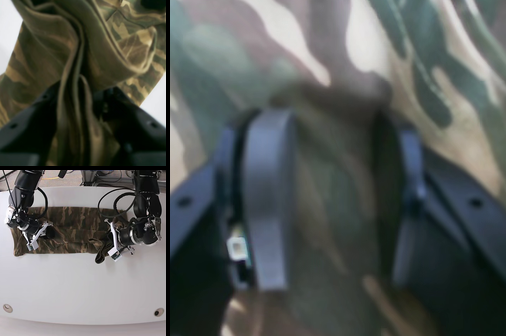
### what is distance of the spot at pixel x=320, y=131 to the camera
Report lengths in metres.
Roughly 0.114 m.

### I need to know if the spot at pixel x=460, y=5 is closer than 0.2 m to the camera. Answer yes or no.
Yes

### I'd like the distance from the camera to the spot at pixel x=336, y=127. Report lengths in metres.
It's roughly 0.115 m from the lens.

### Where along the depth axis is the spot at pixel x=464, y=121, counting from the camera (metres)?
Approximately 0.102 m.

